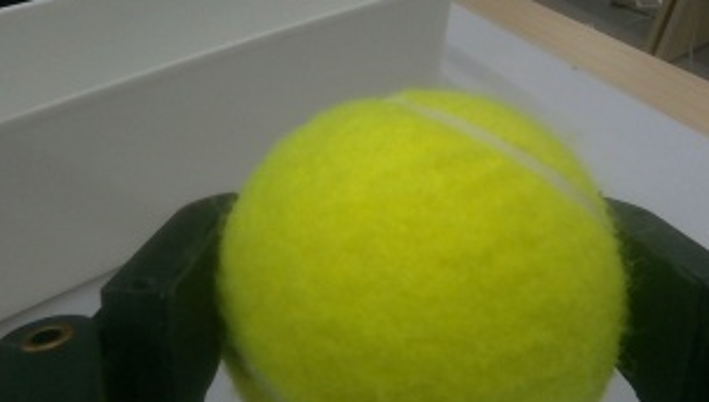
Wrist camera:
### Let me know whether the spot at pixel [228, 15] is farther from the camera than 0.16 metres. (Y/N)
Y.

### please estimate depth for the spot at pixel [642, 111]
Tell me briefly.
Depth: 0.330 metres.

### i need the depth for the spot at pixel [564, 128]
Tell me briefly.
Estimated at 0.317 metres.

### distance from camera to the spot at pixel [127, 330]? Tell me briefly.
About 0.064 metres from the camera.

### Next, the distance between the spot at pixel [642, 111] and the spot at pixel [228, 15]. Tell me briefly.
0.268 metres

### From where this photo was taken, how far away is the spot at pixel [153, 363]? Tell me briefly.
0.064 metres from the camera.

